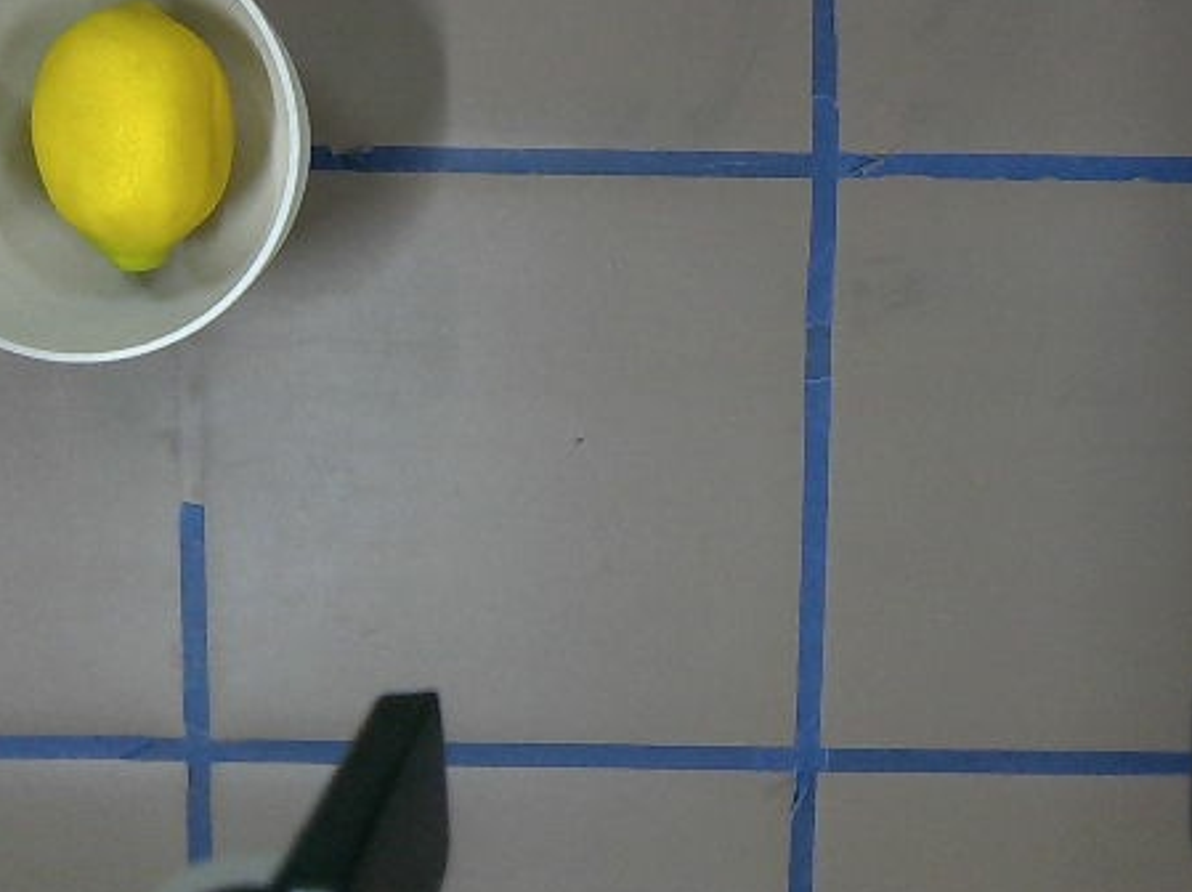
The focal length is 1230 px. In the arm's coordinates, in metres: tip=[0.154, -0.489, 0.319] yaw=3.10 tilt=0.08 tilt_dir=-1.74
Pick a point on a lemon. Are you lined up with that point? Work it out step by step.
Lemon: at (134, 128)
Where the gripper would land: (750, 402)
Offset right in the picture ≈ -0.211 m
Offset up in the picture ≈ 0.106 m
Picture right, in the arm's axes = (cos(yaw), sin(yaw)) = (cos(3.10), sin(3.10)) = (-0.999, 0.042)
Picture up, in the arm's axes = (-sin(yaw), cos(yaw)) = (-0.042, -0.999)
Move = offset right × picture right + offset up × picture up = -0.211 × (-0.999, 0.042) + 0.106 × (-0.042, -0.999) = (0.206, -0.115) m
Target = tip + move = (0.154, -0.489) + (0.206, -0.115) = (0.360, -0.604) m
Distance to move = √(0.206² + (-0.115)²) = 0.236 m
Lined up (within 0.02 m)? 0.236 ≥ 0.02, so no
